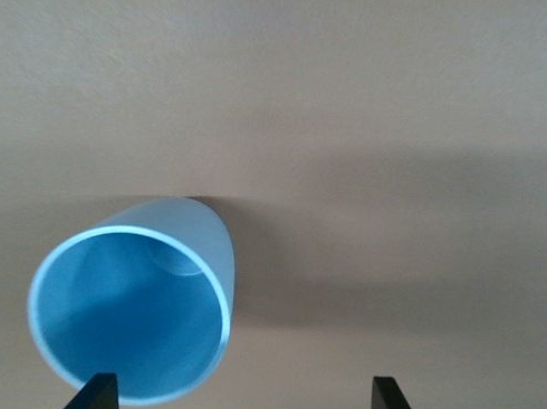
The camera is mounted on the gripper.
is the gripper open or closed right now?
The gripper is open, with a wide gap between its two fingers.
How far is the surface at [51, 338] from me, looking through this camera? Give it in millimetres.
173 millimetres.
Tell me the distance from the viewpoint to the cup at pixel [136, 311]. Give it in millimetres.
231 millimetres.
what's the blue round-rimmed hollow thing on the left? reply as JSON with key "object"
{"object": "cup"}
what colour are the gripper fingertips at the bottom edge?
The gripper fingertips are black.
